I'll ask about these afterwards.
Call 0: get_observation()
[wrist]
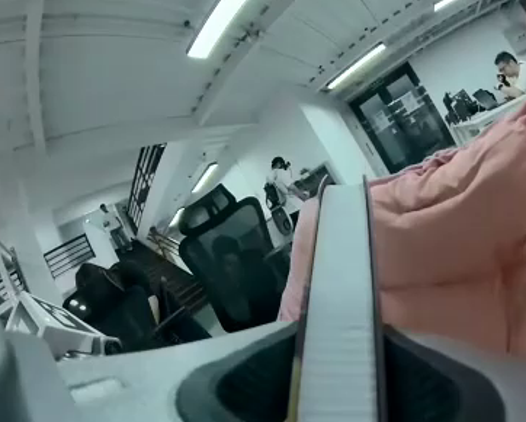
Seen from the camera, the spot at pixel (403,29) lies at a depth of 2.8 metres.
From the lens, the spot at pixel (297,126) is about 3.6 metres away.
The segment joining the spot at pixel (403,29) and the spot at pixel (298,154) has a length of 3.2 metres.
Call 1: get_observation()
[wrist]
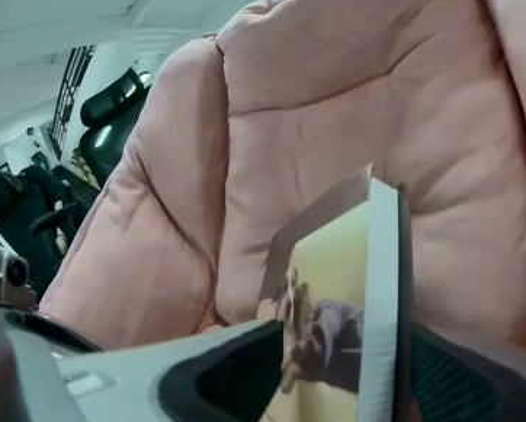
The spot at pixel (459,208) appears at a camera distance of 0.1 metres.
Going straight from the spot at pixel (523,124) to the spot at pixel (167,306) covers 0.4 metres.
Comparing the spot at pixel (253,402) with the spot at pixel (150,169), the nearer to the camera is the spot at pixel (253,402).
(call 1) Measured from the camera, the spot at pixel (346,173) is 0.2 metres away.
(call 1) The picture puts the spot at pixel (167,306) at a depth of 0.3 metres.
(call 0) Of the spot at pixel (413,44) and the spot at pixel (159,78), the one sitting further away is the spot at pixel (413,44).
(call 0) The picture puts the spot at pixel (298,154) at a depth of 3.7 metres.
